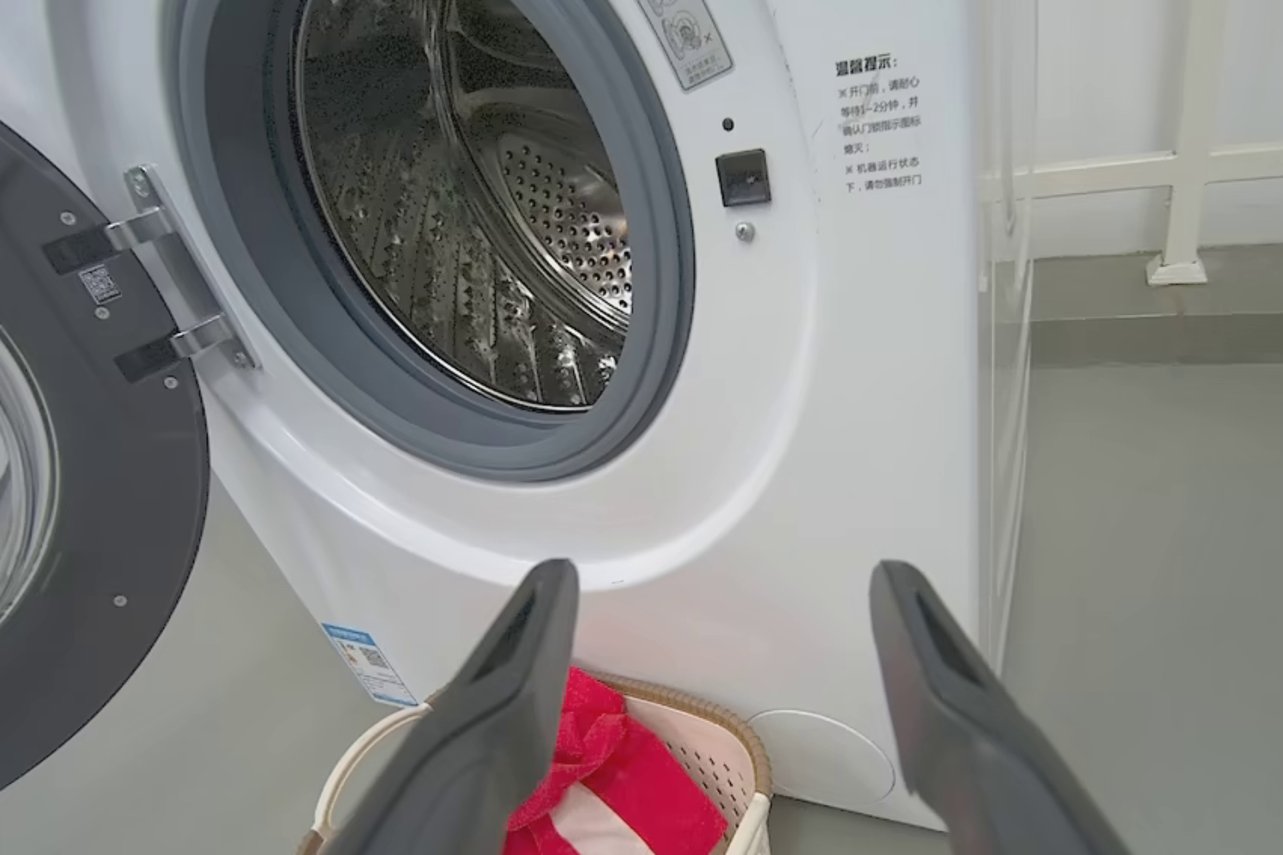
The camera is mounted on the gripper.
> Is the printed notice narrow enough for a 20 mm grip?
no
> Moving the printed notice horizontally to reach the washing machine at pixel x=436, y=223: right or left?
left
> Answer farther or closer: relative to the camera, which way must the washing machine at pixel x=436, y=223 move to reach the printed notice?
closer
